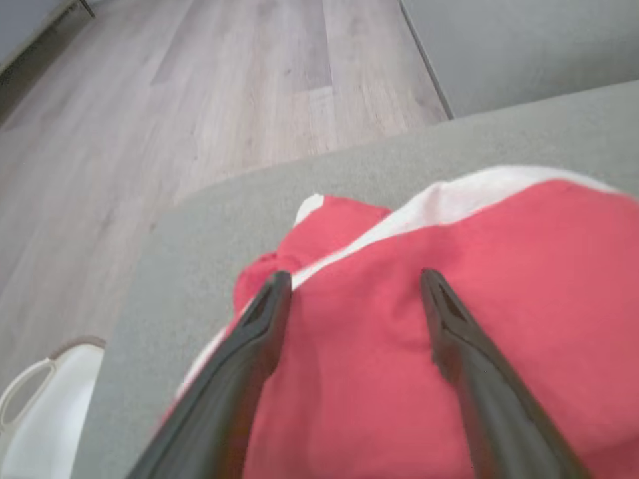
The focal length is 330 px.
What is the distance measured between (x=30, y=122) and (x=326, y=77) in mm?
1198

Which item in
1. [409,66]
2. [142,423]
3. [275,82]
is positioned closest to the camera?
[142,423]

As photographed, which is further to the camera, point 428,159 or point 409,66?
point 409,66

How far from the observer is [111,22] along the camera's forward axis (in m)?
1.791

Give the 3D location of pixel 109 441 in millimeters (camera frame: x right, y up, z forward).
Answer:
(-127, -122, 199)

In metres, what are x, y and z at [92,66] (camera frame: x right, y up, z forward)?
(-0.988, 0.756, 1.514)

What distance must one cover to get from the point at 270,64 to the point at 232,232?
106.5cm

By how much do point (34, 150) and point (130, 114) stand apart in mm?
374

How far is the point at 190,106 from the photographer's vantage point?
43.85 inches

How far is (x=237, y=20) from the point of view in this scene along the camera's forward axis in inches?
55.67

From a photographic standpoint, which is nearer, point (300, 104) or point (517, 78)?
point (517, 78)

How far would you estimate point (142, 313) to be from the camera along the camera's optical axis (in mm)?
244

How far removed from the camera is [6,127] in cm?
139.5

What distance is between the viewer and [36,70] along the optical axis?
5.480 ft

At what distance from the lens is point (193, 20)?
60.09 inches

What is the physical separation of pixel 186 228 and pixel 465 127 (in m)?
0.243

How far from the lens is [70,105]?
1.344 metres
